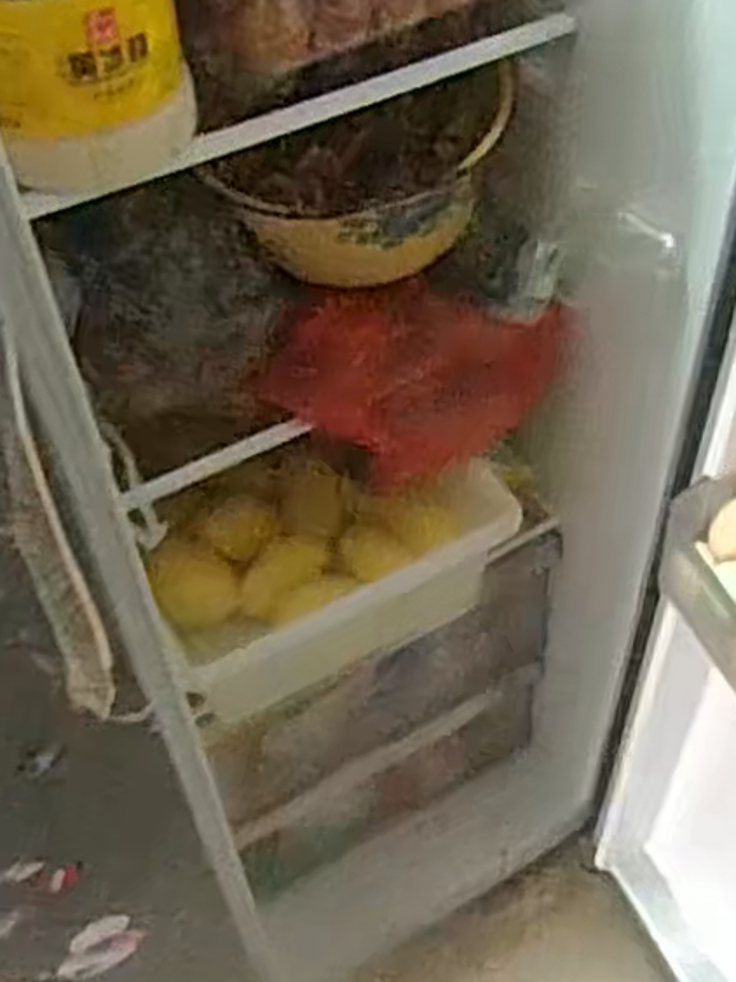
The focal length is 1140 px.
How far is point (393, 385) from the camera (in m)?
0.930
